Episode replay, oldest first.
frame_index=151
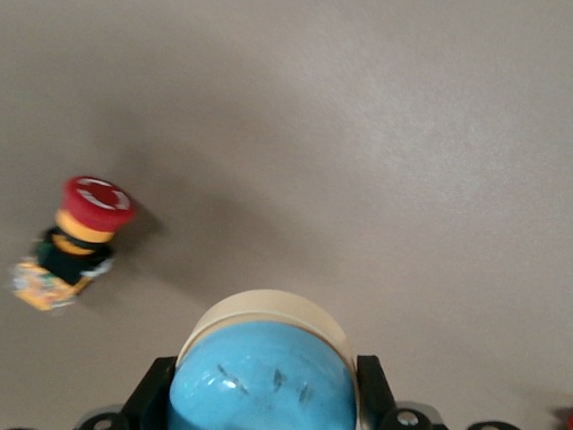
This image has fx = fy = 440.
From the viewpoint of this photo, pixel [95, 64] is 24.8cm away.
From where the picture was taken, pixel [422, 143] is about 25.4cm away.
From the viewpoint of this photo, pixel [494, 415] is 29.7cm away.
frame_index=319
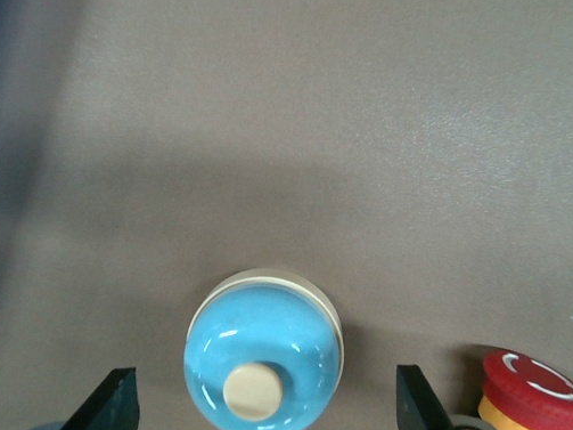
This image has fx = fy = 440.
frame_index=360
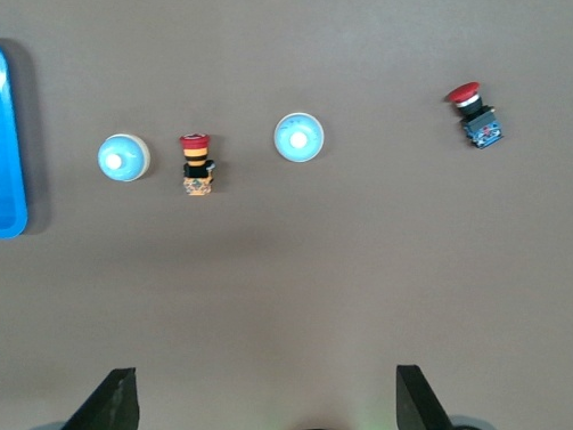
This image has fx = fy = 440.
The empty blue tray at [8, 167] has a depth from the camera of 61.5cm.
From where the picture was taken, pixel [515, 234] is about 60.2cm away.
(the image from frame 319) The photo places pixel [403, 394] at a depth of 13.6cm.
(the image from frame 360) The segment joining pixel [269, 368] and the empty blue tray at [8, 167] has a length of 47.7cm.
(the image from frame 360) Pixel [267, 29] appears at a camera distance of 54.8cm.
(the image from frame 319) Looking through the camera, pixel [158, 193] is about 18.1cm away.
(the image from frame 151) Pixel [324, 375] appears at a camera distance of 12.7cm.
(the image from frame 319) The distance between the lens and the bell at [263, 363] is 14.7cm.
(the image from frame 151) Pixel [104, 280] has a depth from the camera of 28.0cm.
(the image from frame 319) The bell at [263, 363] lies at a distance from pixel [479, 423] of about 8.7cm.
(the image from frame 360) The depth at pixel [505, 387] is 67.1cm.
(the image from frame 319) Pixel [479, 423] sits 16.3cm from the camera.
